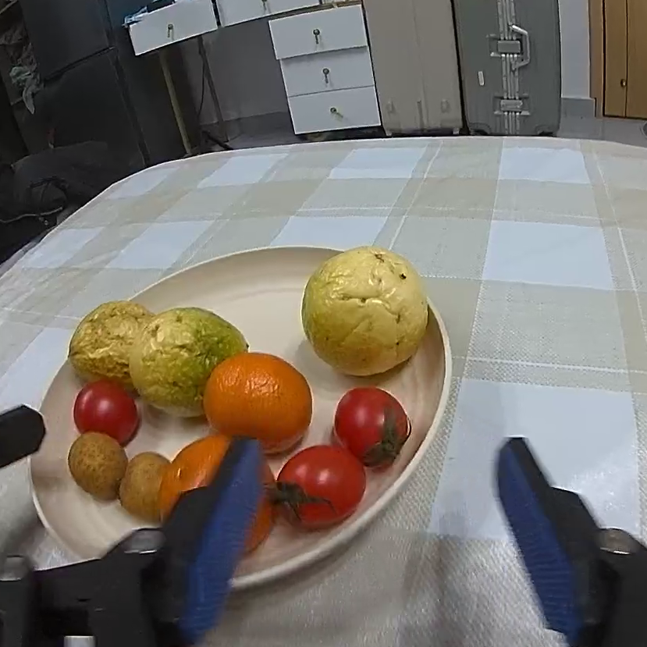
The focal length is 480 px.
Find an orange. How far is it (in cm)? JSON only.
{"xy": [259, 398], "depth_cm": 16.5}
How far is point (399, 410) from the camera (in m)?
0.172
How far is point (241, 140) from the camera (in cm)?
215.2
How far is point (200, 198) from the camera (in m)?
0.424
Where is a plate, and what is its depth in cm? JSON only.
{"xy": [254, 289], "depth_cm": 27.2}
